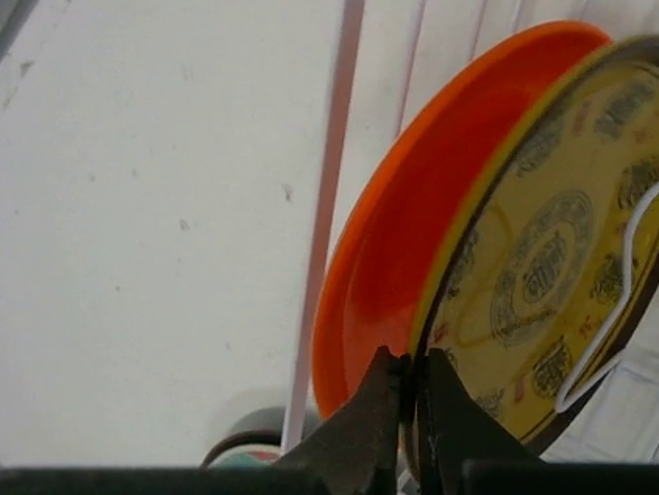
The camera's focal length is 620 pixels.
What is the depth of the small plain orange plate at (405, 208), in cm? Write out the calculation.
Real span ≈ 10.6 cm
Opposite edges: (314, 382), (545, 24)
Span in the image = √((545 − 314)² + (382 − 24)²) = 426 px
Distance = focal length × real span / span in the image = 620 × 10.6 / 426 = 15.4 cm
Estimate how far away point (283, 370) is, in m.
0.38
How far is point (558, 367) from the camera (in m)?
0.22
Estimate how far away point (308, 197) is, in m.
0.32
